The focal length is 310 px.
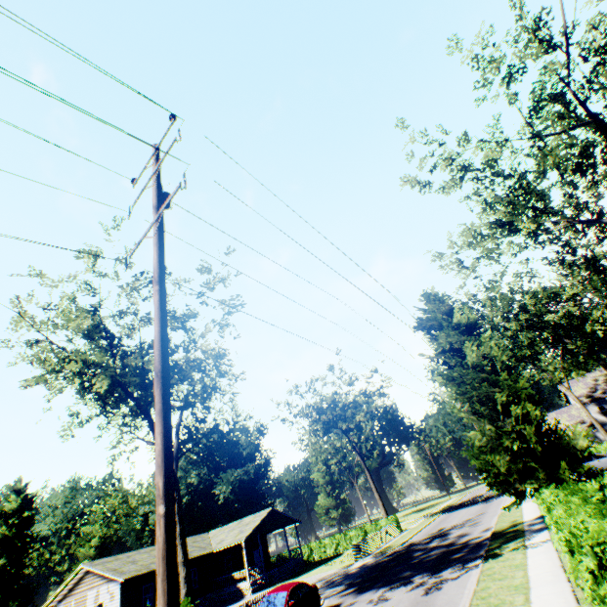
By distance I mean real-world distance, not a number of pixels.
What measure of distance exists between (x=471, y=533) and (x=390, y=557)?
20.9 feet

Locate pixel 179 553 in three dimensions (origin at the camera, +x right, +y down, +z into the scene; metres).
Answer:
(-7.11, 14.32, 17.76)

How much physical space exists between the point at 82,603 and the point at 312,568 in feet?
71.5

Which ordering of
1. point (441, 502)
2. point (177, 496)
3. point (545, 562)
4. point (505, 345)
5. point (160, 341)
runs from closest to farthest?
point (160, 341) → point (545, 562) → point (177, 496) → point (505, 345) → point (441, 502)

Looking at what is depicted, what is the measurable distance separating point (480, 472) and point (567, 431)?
5.32 metres

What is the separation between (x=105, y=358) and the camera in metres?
16.1

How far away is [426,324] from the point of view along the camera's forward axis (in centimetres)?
2489

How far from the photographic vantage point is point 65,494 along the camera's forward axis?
75764 mm

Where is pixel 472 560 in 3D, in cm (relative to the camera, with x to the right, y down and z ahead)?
(856, 1303, 1586)

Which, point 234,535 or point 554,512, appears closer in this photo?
point 554,512

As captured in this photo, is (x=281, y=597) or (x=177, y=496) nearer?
(x=281, y=597)

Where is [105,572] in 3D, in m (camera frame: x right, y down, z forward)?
(-17.20, 23.28, 26.81)

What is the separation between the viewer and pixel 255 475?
55.8m

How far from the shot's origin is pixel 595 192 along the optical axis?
1933cm

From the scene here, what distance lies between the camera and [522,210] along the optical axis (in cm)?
1765

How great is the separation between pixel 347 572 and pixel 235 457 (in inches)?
1552

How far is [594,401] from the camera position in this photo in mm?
49346

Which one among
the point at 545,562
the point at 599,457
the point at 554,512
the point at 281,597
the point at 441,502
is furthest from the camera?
the point at 441,502

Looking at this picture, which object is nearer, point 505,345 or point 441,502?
point 505,345

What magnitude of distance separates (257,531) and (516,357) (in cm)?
3944

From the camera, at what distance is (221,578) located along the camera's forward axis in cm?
3228

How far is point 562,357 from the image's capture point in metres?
45.1

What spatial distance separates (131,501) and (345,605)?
227ft
